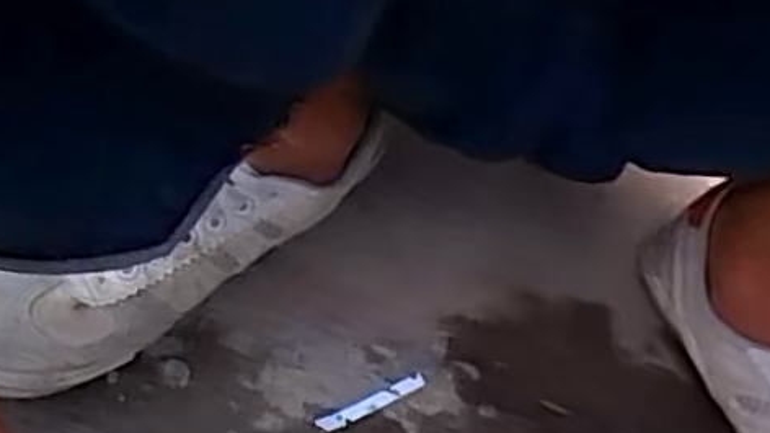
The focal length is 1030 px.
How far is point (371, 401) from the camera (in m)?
0.487
